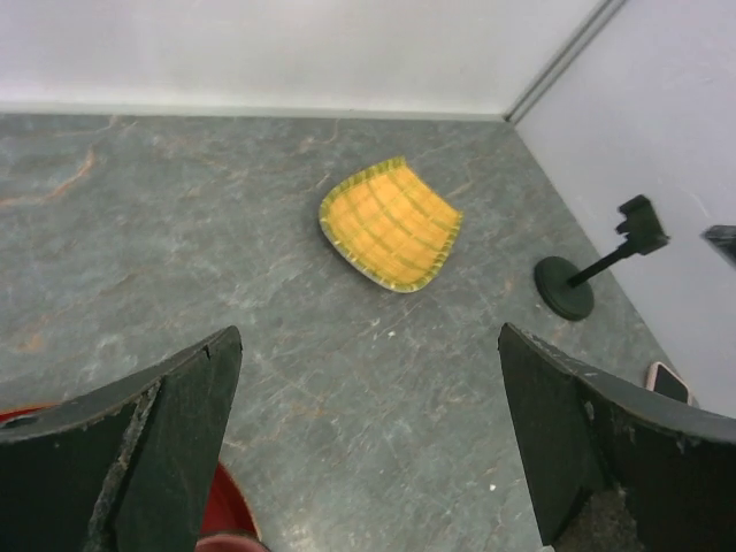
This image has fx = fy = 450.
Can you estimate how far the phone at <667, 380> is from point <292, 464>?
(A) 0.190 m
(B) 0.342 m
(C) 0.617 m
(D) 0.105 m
(C)
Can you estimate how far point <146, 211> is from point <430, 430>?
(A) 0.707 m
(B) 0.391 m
(B)
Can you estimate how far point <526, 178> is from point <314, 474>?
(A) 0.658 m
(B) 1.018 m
(A)
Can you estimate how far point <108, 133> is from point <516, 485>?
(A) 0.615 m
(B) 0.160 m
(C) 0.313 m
(A)
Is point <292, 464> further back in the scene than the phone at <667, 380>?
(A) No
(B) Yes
(A)
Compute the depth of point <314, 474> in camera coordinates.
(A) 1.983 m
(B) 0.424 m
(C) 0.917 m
(B)
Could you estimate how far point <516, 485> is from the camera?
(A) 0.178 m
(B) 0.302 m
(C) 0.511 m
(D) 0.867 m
(C)
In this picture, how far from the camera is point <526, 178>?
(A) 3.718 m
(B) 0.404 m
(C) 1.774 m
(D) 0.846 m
(D)
